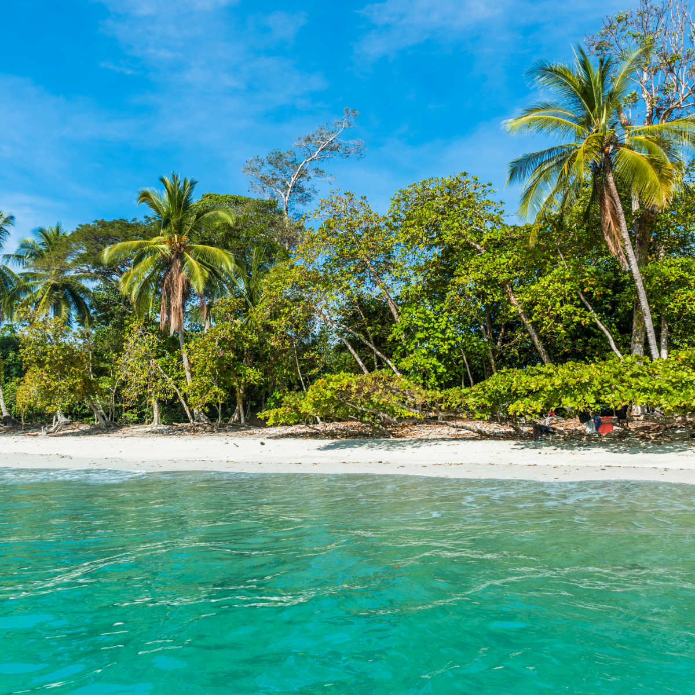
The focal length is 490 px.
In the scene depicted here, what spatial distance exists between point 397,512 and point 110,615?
12.5ft

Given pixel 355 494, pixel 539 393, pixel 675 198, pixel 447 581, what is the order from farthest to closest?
pixel 675 198
pixel 539 393
pixel 355 494
pixel 447 581

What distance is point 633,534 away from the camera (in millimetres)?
5172

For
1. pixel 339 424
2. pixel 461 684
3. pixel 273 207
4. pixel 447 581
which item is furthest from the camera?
pixel 273 207

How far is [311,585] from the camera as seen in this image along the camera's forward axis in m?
4.02

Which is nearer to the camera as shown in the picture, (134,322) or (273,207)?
(134,322)

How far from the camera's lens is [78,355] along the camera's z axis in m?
22.1

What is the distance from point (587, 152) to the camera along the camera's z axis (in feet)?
40.4

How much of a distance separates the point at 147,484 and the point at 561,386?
9.12m

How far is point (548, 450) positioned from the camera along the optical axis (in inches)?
471

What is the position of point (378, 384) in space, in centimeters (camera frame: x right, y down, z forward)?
(89, 107, 1405)

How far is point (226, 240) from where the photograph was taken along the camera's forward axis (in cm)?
2667

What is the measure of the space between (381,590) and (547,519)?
2909mm

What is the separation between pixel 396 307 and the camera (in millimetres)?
17266

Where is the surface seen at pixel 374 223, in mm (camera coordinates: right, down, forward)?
(926, -4252, 16812)

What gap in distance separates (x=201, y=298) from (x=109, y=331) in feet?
33.1

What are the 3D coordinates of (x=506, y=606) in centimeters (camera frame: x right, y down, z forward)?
(115, 187, 354)

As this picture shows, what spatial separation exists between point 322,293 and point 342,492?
33.5ft

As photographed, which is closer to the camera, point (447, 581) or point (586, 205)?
point (447, 581)

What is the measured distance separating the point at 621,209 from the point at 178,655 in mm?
13642

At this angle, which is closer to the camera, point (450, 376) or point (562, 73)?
point (562, 73)

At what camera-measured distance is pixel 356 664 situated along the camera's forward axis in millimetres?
2855

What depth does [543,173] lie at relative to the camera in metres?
13.8
